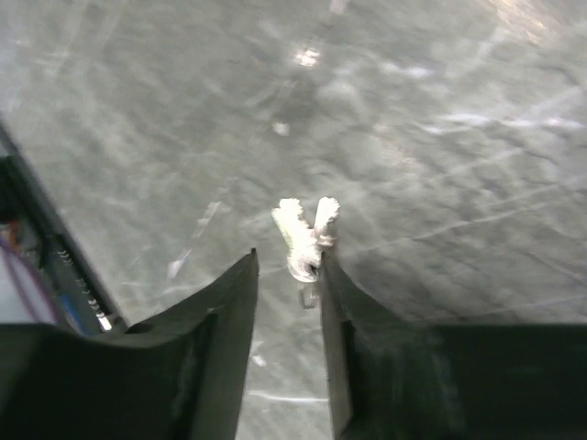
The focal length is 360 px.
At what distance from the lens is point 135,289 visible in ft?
0.98

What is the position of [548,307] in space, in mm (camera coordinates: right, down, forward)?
(84, 30, 121)

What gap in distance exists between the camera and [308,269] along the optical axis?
180mm

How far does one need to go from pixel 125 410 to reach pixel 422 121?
12.3cm

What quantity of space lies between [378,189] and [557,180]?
60mm

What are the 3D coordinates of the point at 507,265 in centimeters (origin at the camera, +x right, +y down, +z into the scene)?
(7.2, 1.6, 12.5)

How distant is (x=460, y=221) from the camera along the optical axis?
0.13 meters

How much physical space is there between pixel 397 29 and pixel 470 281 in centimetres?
9.5

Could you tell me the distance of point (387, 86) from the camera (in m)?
0.13

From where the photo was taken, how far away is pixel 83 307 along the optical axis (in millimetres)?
378

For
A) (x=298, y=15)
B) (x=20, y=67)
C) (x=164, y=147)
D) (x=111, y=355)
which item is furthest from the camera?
(x=20, y=67)

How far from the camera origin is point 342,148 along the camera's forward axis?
0.497ft

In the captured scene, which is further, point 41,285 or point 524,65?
point 41,285

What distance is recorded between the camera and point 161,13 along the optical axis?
0.20m

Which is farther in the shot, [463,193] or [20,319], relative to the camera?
[20,319]

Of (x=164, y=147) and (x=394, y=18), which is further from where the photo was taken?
(x=164, y=147)

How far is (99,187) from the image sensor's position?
291 mm

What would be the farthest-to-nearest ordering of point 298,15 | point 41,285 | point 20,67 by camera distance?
point 41,285 > point 20,67 > point 298,15

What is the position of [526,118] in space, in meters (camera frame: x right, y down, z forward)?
(0.070, -0.031, 0.111)

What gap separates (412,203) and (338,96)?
0.05 m

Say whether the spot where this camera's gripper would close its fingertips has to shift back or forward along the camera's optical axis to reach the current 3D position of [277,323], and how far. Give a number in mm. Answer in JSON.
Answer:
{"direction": "forward", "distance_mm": 55}

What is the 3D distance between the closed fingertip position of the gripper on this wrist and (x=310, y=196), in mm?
35

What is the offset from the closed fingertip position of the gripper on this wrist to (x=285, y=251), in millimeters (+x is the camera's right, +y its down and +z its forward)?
(-2, -1, 37)

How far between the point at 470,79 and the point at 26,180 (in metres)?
0.45

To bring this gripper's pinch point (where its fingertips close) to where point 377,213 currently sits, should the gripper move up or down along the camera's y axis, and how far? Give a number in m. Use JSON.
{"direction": "up", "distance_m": 0.021}

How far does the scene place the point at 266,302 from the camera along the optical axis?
8.09 inches

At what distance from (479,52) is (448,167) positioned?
3.8 cm
